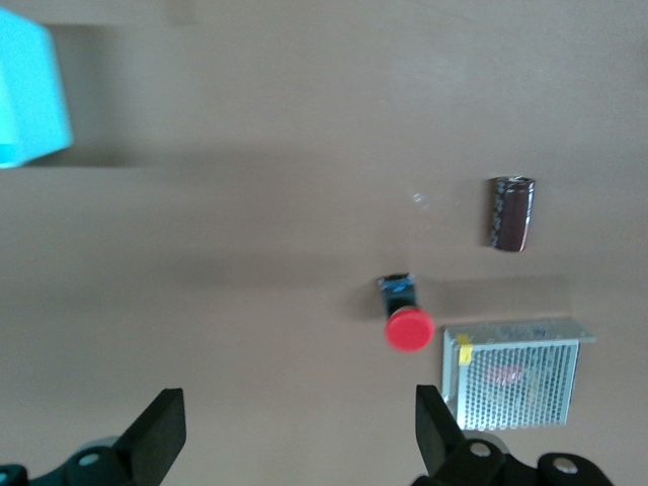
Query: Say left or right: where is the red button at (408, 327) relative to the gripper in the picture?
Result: right
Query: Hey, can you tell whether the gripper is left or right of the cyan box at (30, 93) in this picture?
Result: right
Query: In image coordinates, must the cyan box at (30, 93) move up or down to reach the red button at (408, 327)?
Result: down
